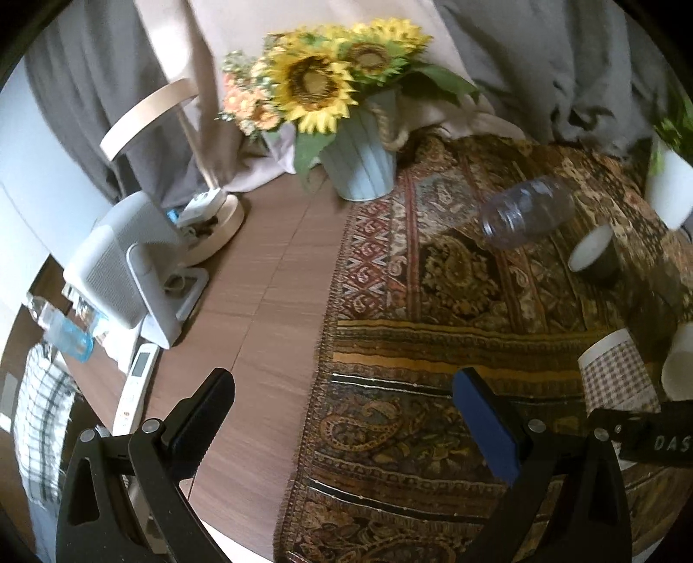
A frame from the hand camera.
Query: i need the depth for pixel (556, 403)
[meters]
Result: Approximately 0.157 meters.
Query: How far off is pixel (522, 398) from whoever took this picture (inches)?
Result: About 6.9 inches from the camera.
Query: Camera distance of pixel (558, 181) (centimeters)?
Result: 23.4 centimeters or so.
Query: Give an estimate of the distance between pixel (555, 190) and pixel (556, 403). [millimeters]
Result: The distance is about 242 millimeters.
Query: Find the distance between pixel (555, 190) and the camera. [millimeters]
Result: 229 millimeters from the camera.
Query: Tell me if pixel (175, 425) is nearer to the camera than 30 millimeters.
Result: No.
